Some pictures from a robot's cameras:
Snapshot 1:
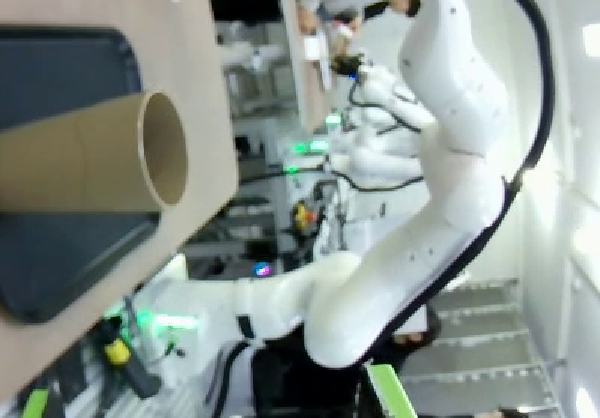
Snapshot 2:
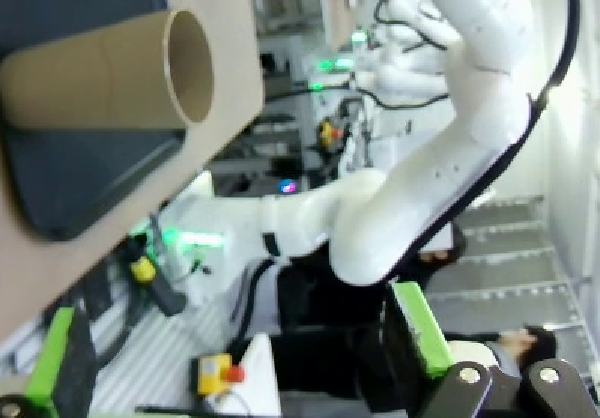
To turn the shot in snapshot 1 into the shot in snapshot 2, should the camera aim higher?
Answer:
no
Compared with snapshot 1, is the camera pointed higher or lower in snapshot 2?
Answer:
lower
